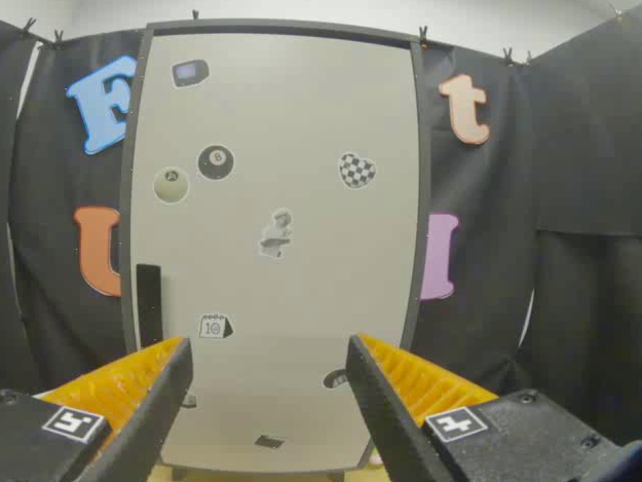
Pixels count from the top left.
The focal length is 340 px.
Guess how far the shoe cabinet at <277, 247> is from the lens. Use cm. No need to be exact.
Measured from the camera, the shoe cabinet at <277, 247> is 39 centimeters away.

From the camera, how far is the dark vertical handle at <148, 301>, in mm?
From the viewpoint of this photo, the dark vertical handle at <148, 301> is 342 millimeters away.

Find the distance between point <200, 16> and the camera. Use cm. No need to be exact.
The z-distance from the camera to point <200, 16> is 97 centimeters.

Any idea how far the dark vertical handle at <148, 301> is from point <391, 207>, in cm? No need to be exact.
The dark vertical handle at <148, 301> and point <391, 207> sit about 32 centimeters from each other.

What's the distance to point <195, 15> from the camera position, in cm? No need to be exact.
The depth of point <195, 15> is 91 centimeters.

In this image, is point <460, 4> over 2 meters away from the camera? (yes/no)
No

